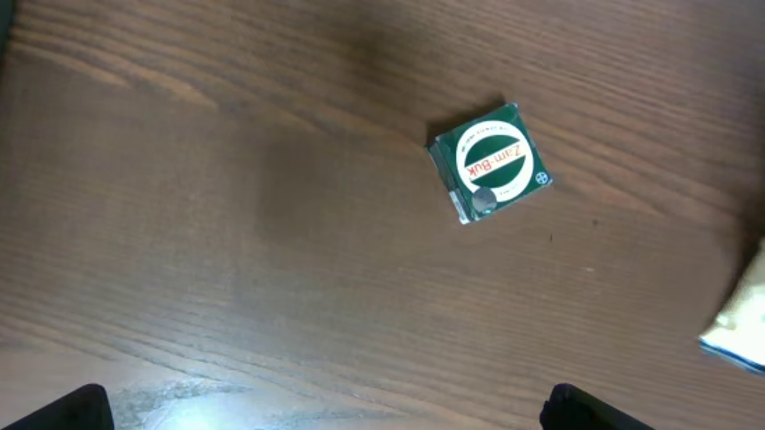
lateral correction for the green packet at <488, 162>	right
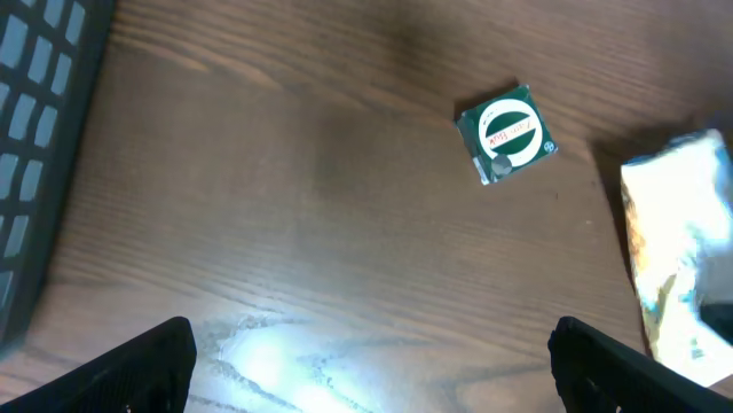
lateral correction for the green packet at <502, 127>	right
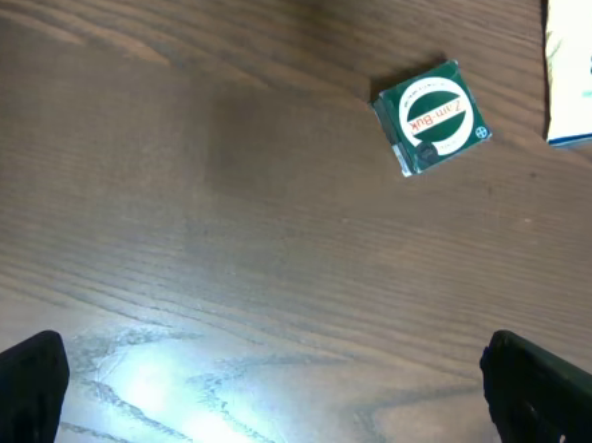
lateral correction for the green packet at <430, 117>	right
